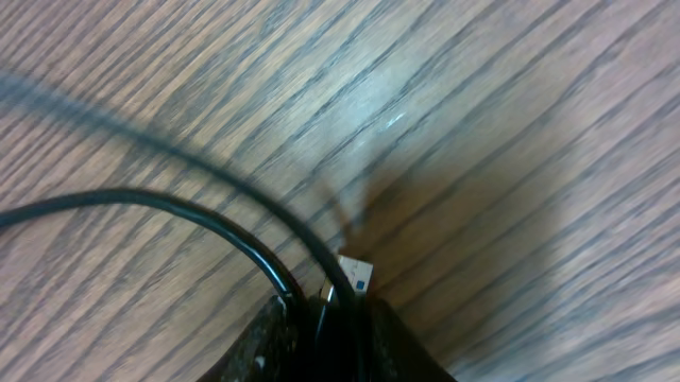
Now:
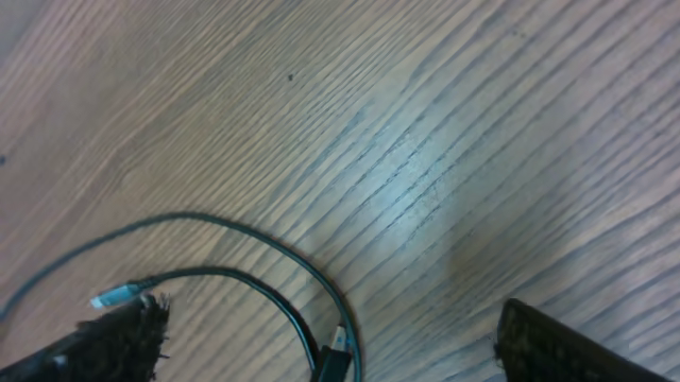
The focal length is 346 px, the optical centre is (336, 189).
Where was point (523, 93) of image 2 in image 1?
out of view
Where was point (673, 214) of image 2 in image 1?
out of view
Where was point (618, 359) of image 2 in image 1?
on the gripper
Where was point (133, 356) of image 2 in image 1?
on the gripper
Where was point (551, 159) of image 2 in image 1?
out of view
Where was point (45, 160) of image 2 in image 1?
out of view
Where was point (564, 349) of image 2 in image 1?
on the gripper
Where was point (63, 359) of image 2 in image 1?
on the gripper
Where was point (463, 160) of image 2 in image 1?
out of view
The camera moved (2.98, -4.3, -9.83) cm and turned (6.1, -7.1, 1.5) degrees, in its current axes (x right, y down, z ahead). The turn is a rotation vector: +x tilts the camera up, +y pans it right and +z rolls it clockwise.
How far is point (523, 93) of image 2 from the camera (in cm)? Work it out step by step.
In image 1: out of view, so can't triangulate
Estimated depth ~ 17.2 cm
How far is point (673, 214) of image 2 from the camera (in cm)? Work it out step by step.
In image 1: out of view, so can't triangulate
Estimated depth ~ 15.1 cm
